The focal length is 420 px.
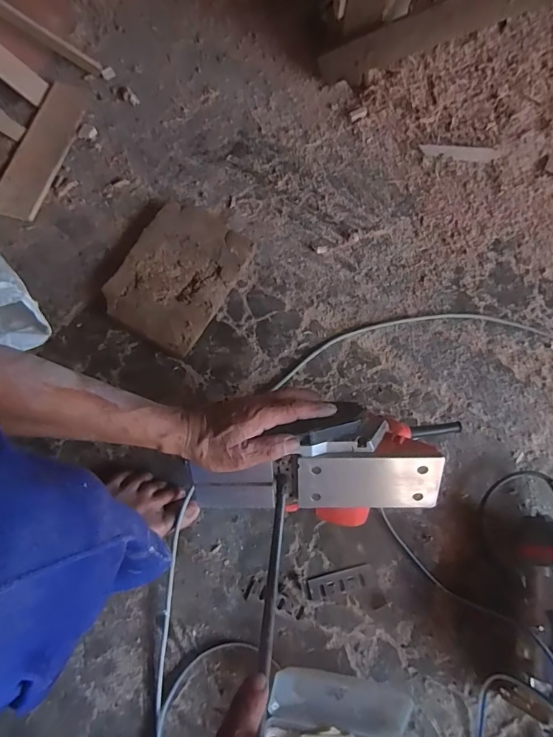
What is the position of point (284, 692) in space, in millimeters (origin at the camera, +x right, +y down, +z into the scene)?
(10, 375, 463)

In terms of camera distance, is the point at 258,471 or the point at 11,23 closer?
the point at 258,471

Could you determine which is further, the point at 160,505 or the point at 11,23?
the point at 11,23

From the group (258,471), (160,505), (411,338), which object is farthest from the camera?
(411,338)

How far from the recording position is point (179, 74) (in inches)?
32.64

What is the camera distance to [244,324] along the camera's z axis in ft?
2.128

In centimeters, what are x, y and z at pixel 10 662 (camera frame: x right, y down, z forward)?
(-9.4, 10.4, 14.3)

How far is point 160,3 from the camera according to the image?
2.934 feet

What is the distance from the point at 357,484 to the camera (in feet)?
1.506

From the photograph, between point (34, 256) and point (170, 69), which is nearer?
point (34, 256)

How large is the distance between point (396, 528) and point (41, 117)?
3.017 ft

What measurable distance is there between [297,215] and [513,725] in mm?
760

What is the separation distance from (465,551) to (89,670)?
489 millimetres

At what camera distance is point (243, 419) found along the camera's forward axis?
42.0 centimetres

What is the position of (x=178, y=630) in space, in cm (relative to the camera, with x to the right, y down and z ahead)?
(-12.1, 32.2, 49.6)

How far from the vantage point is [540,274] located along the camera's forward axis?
0.694m

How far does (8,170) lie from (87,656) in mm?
769

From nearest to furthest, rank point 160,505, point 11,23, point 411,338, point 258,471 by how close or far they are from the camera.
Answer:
point 258,471, point 160,505, point 411,338, point 11,23

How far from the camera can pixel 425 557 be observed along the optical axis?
529 millimetres

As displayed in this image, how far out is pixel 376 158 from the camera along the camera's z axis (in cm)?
77.9

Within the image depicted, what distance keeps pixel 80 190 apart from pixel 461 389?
0.705 metres

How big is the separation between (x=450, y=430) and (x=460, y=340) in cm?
17.1

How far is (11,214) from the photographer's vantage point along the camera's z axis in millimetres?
702
